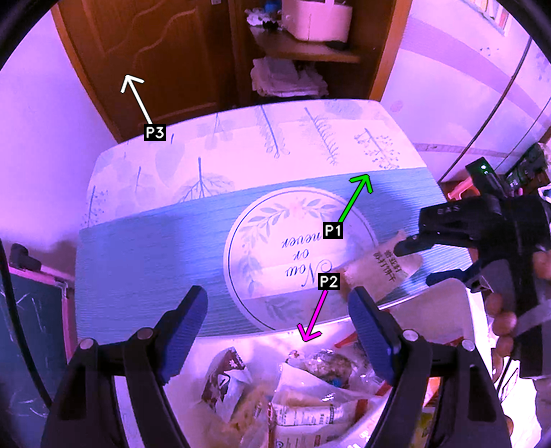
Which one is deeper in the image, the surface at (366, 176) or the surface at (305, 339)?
The surface at (366, 176).
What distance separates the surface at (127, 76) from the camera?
78.0 cm.
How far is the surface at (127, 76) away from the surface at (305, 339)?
134.7 cm.
